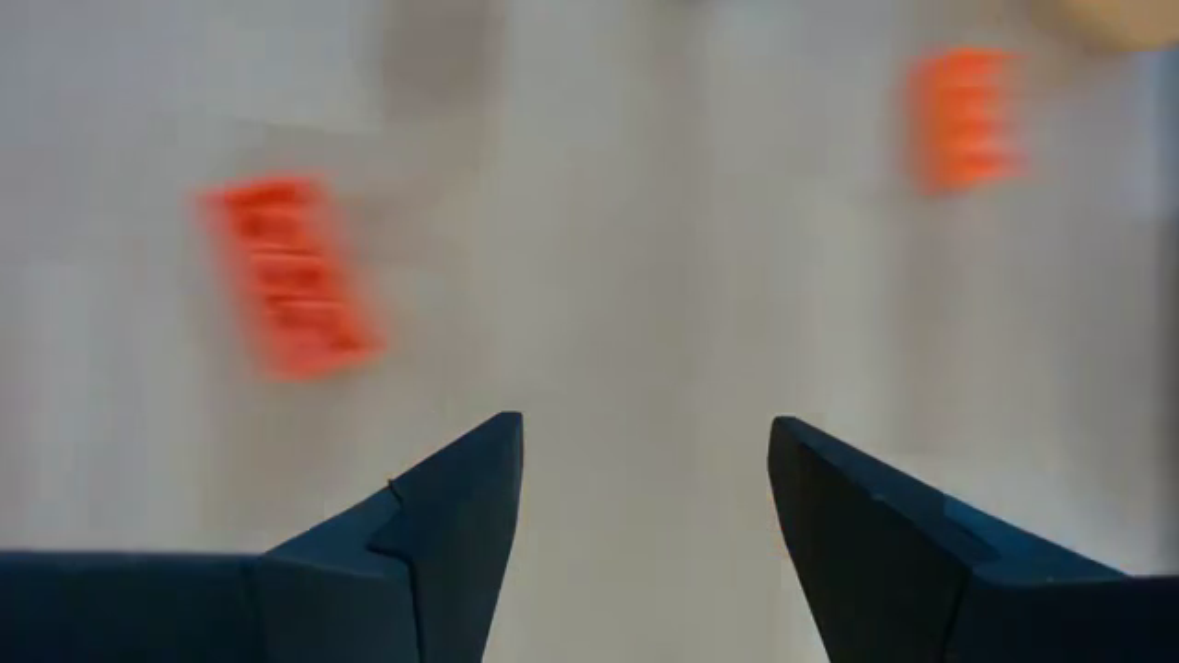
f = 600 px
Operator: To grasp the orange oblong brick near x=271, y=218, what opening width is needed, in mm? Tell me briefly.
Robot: The breadth of the orange oblong brick near x=271, y=218 is about 35 mm.
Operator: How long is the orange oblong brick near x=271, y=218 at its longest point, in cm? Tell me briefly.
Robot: Tip to tip, the orange oblong brick near x=271, y=218 measures about 7.1 cm.
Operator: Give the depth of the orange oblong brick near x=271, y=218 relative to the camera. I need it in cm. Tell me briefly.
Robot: The orange oblong brick near x=271, y=218 has a depth from the camera of 20.8 cm.
